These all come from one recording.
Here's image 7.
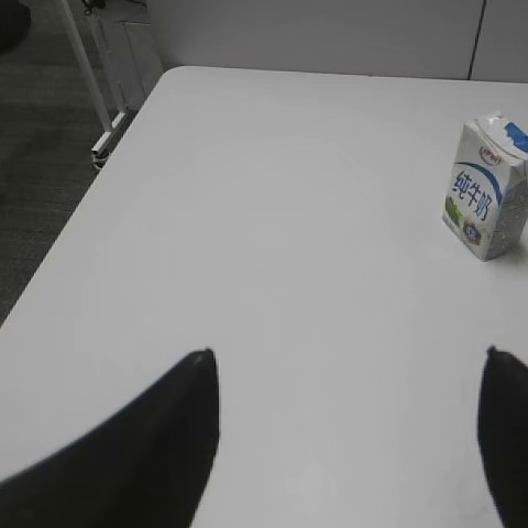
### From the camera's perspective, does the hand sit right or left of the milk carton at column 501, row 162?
Left

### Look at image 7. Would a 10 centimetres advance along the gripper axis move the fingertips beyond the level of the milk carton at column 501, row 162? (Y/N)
N

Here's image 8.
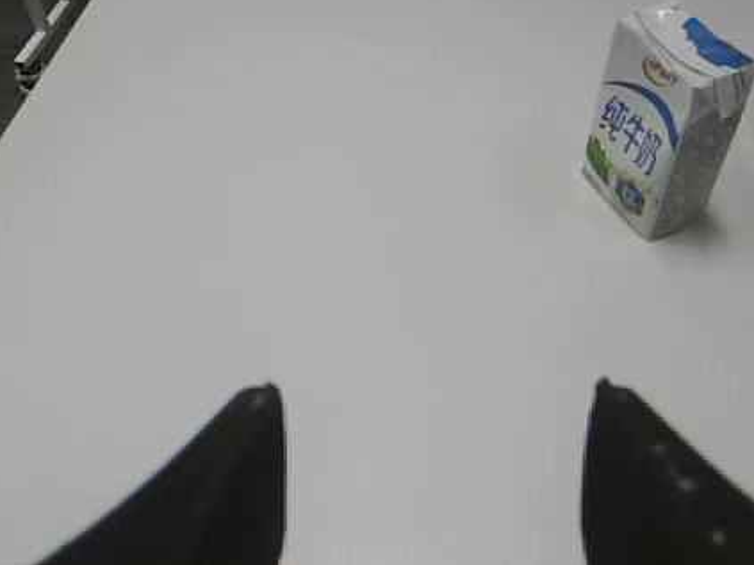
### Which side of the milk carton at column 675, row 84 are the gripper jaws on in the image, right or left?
Left

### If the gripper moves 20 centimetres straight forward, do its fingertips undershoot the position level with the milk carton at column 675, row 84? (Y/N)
Y

